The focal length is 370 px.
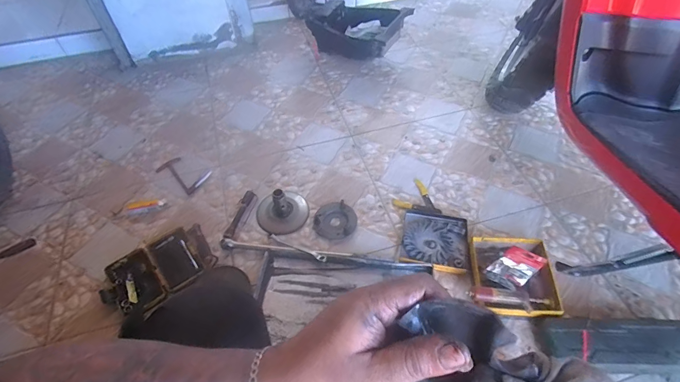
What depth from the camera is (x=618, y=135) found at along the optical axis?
2.300 ft

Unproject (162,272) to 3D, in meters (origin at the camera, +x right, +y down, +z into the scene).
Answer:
(-0.406, 0.187, 0.854)

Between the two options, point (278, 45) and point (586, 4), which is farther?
point (278, 45)

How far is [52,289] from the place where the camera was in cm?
84.8

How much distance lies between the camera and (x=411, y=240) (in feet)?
2.925

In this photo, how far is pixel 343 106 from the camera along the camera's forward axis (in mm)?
1232

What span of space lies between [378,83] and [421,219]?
0.580m

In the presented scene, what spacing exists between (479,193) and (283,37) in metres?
0.990

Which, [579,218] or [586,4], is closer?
[586,4]

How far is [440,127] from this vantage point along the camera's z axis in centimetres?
117.1

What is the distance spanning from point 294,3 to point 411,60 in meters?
0.469

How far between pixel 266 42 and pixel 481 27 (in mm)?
875

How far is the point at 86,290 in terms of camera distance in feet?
2.763

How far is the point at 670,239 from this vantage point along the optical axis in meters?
0.644

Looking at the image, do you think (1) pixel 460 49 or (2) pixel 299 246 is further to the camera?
(1) pixel 460 49

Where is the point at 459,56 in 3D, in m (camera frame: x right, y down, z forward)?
(0.452, -0.506, 1.406)

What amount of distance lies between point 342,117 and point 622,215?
807mm

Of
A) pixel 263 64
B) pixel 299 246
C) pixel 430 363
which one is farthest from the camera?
pixel 263 64

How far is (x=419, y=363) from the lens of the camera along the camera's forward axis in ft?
0.698

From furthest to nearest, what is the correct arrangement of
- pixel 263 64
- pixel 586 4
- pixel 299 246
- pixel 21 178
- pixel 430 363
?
pixel 263 64 > pixel 21 178 > pixel 299 246 > pixel 586 4 > pixel 430 363

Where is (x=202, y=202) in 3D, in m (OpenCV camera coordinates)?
(-0.370, 0.031, 1.001)

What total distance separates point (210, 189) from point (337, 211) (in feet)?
1.192

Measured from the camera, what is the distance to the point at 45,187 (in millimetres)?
1024
